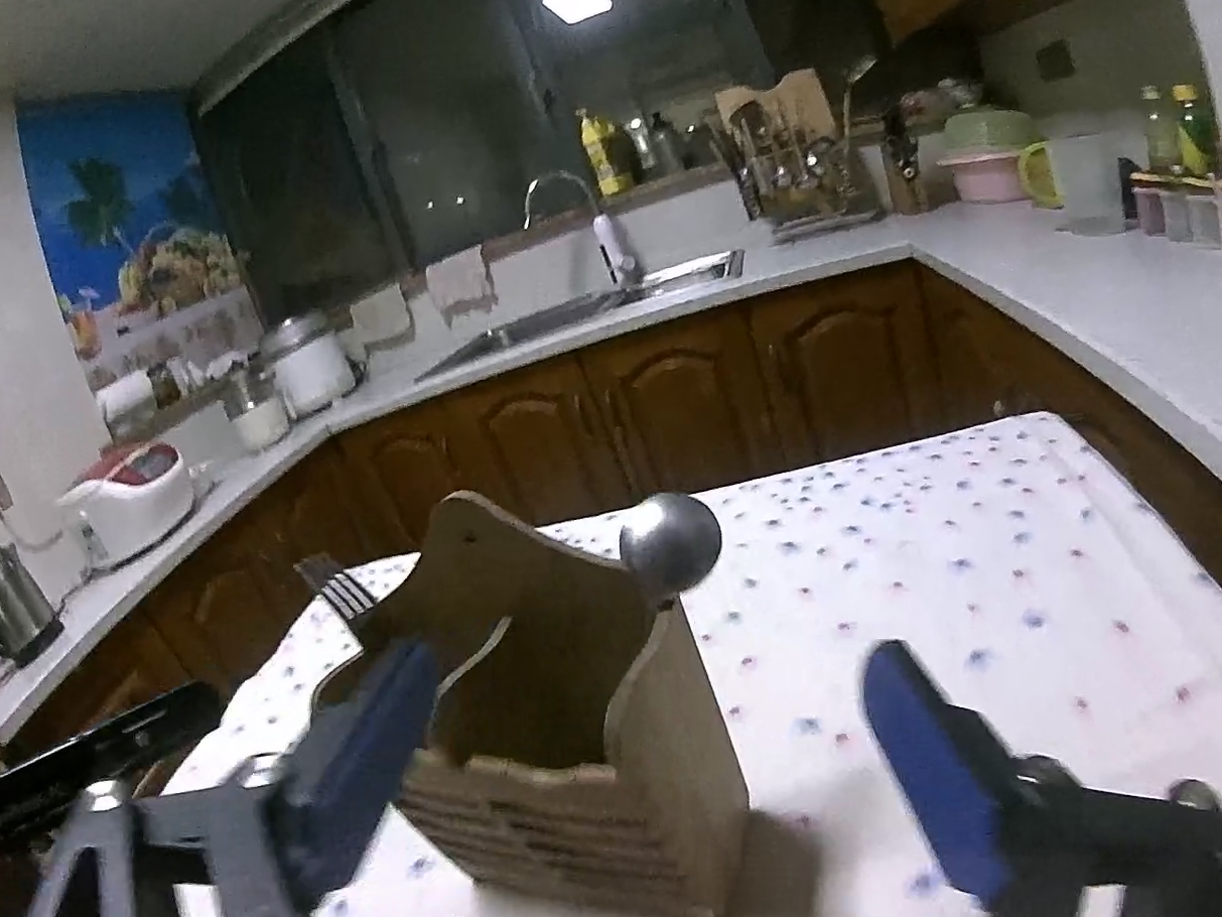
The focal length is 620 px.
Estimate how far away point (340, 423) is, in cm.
142.9
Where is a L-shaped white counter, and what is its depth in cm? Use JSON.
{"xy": [1136, 306], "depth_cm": 46.4}
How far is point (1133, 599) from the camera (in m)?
0.259
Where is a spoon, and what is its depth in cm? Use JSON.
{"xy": [670, 555], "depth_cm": 20.8}
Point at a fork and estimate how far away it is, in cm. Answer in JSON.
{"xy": [341, 591], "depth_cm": 24.6}
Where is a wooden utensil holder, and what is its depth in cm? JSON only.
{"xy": [572, 691], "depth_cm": 23.6}
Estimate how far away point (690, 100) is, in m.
1.586
